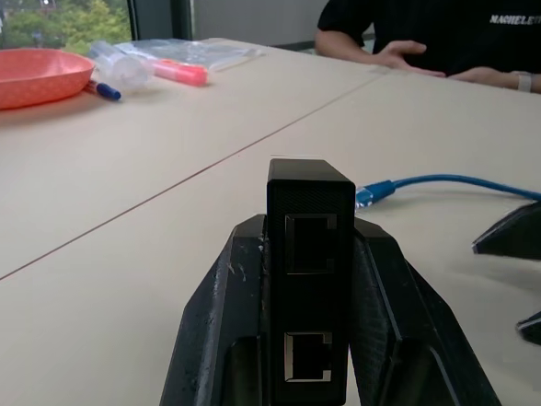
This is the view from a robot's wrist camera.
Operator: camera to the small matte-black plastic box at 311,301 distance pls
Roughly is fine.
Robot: 8 centimetres or so.
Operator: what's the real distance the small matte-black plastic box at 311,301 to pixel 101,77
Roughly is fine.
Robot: approx 47 centimetres
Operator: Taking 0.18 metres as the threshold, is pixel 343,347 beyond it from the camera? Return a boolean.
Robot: False
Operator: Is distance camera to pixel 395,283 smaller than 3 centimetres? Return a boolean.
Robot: False
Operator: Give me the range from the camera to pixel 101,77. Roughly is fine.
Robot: Close to 45 centimetres.
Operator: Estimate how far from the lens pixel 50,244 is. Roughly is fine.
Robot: Approximately 20 centimetres.
